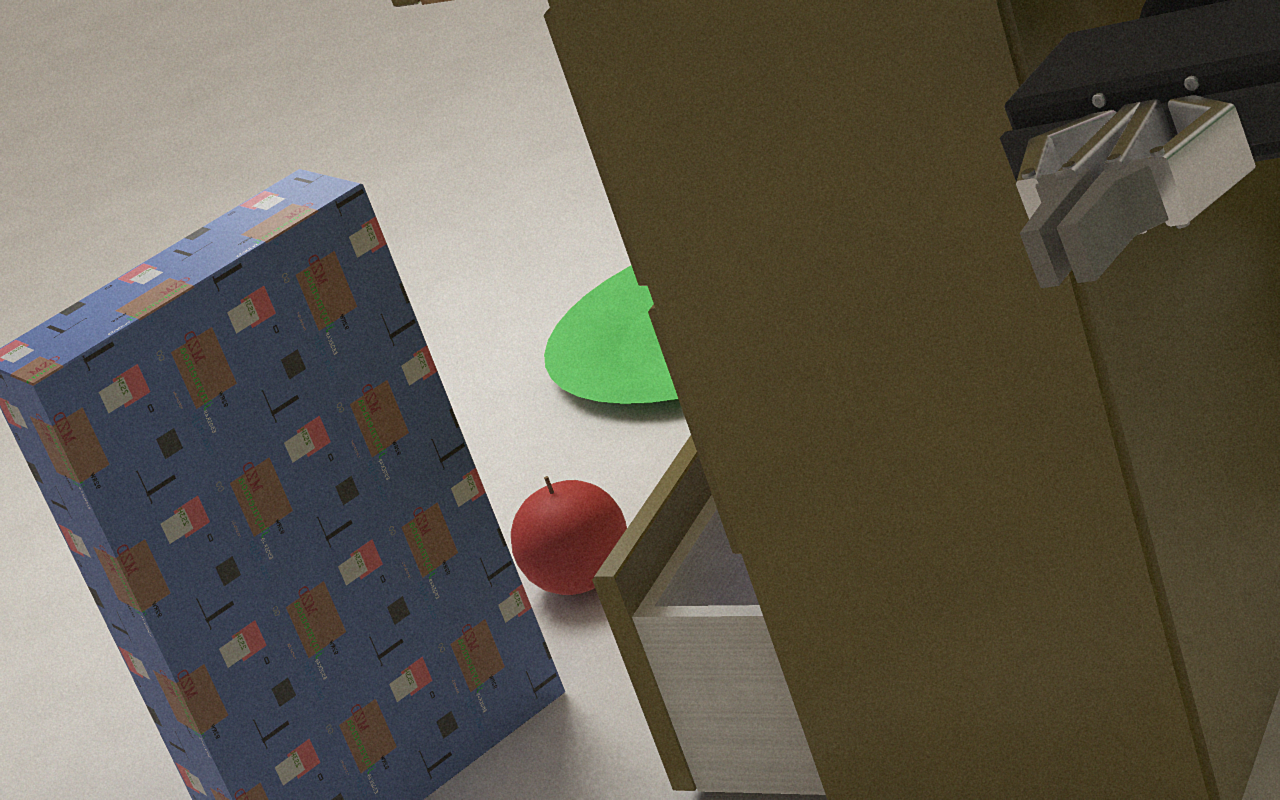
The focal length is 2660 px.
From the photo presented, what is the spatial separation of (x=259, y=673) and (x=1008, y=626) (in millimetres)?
369

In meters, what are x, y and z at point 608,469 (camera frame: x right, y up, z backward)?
(-0.019, -0.041, -1.572)

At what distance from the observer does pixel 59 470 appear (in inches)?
47.02

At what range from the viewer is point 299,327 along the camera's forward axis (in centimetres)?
123.7

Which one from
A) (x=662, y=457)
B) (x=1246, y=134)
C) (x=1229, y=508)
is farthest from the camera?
(x=662, y=457)

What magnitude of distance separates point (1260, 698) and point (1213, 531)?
0.311 ft

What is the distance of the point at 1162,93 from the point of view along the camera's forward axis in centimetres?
87.6

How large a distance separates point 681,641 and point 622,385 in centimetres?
44.5

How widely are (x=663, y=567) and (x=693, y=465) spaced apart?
0.189ft

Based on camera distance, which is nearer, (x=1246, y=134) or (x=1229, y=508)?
(x=1246, y=134)

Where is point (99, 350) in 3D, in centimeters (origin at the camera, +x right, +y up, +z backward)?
(-23.9, 2.2, -117.5)

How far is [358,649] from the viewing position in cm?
129.3

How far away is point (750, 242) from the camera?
3.446 ft

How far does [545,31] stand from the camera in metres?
2.274

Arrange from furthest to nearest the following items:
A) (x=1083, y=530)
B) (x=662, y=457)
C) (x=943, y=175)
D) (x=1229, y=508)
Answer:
(x=662, y=457)
(x=1229, y=508)
(x=1083, y=530)
(x=943, y=175)

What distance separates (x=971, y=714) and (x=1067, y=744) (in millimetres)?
43

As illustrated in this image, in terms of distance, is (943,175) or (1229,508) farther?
(1229,508)

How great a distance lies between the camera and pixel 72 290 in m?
2.094

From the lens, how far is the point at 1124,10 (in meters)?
1.060

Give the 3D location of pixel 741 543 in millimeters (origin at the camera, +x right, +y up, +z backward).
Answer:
(44, -62, -1140)

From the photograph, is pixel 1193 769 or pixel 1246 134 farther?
pixel 1193 769

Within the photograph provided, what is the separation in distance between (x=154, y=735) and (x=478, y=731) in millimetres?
224

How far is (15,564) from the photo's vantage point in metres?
1.708
